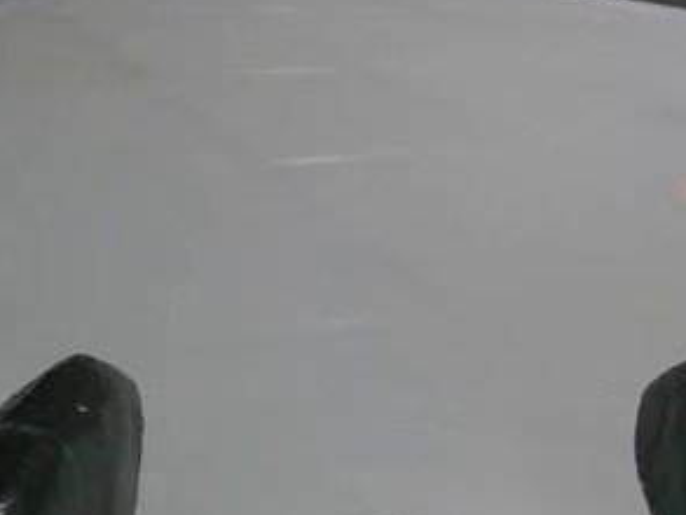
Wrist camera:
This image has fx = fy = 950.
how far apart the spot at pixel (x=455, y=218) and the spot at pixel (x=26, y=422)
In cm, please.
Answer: About 23.7cm, straight-line.
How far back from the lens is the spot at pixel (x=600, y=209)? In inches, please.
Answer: About 13.0in.
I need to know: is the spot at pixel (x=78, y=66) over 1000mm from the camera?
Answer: Nope.
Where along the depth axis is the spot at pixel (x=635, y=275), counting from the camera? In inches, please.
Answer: About 11.2in from the camera.
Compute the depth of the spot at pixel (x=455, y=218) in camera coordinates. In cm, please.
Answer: Looks like 30.6cm.
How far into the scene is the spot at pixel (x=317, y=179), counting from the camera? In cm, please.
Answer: Its depth is about 32.4cm.
